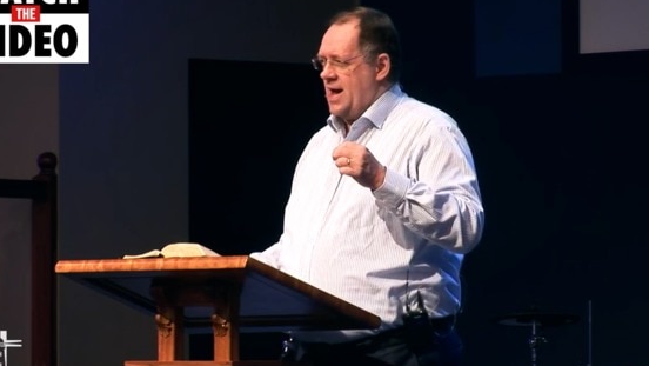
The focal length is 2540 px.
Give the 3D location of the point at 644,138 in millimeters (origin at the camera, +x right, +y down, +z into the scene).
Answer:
(1426, -199, 11300)

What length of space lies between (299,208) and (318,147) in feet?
0.80

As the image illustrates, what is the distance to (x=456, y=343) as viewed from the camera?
5.21 meters

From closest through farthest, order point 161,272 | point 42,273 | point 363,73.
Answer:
point 161,272
point 363,73
point 42,273

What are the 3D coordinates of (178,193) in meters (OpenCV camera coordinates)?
(-0.67, 0.05, 11.66)

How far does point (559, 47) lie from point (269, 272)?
7.37 m

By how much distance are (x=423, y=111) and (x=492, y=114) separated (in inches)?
246

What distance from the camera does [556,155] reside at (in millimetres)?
11489

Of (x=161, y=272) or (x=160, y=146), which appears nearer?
(x=161, y=272)

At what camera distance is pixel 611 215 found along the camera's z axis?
11410 millimetres

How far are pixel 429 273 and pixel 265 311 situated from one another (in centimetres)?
49

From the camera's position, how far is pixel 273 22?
39.5 ft

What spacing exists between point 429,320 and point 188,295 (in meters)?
0.68

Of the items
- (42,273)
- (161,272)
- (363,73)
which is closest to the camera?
(161,272)

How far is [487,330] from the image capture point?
38.7ft

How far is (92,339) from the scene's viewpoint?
11.3 meters

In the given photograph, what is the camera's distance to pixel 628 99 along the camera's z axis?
37.1 ft

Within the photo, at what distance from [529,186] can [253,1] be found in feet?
5.26

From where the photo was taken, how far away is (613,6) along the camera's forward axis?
35.0ft

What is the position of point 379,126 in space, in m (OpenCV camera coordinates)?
(0.12, -0.12, 5.38)

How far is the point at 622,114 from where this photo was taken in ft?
37.2

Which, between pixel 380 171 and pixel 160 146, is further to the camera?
pixel 160 146
